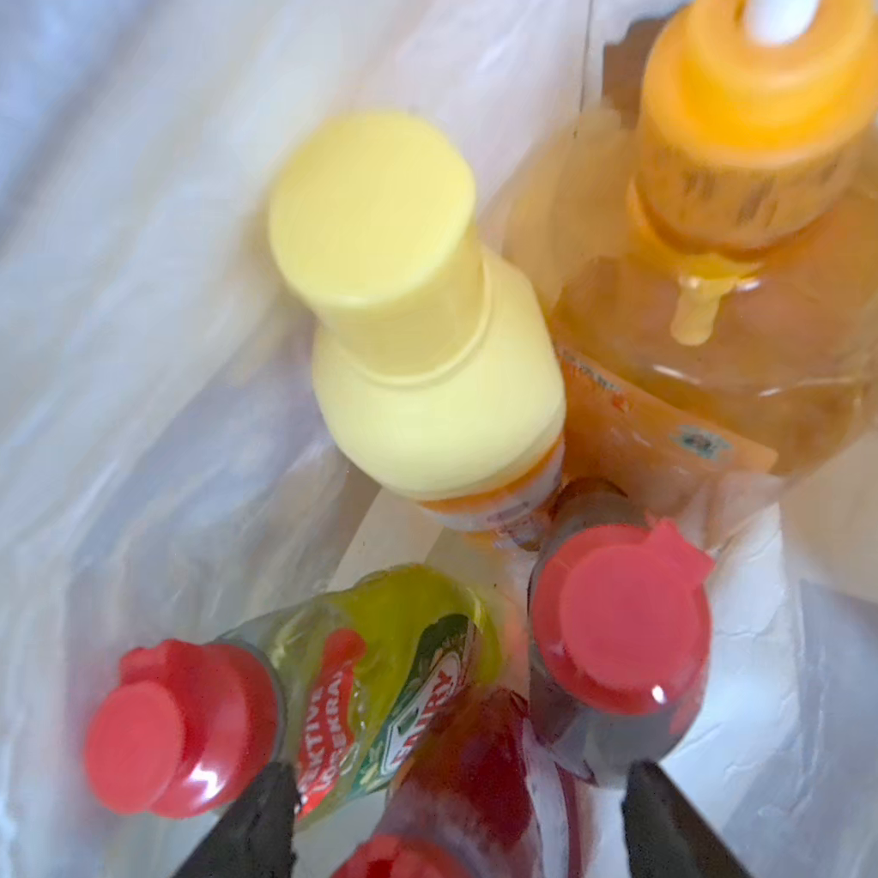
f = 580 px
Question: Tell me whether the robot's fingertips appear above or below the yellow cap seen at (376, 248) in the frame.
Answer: below

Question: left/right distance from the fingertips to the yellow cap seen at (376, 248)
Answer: left: 1 centimeter

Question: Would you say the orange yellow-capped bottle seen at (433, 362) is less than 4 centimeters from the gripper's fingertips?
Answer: no

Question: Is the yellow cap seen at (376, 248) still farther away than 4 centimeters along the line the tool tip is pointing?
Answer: no

